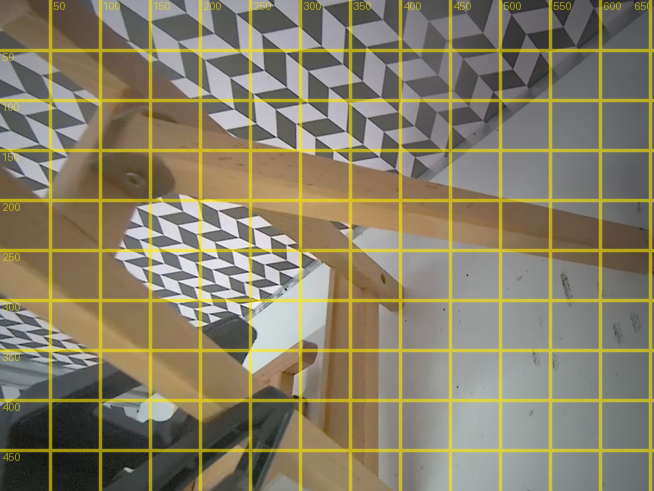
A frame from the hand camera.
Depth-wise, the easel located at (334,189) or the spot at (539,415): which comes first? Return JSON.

{"value": "easel located at (334,189)"}

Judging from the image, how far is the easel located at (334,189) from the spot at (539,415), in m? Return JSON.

{"value_m": 0.163}

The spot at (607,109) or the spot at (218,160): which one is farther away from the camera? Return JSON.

{"value": "spot at (607,109)"}

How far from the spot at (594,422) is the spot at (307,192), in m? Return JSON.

{"value_m": 0.172}

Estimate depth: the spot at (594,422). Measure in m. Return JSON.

{"value_m": 0.198}

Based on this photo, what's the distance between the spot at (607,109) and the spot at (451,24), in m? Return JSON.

{"value_m": 0.132}

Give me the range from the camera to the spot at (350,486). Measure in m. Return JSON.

{"value_m": 0.234}

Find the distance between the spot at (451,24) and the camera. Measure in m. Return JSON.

{"value_m": 0.323}

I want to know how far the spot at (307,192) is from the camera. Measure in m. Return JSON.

{"value_m": 0.169}

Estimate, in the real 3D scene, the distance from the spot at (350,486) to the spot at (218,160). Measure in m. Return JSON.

{"value_m": 0.164}

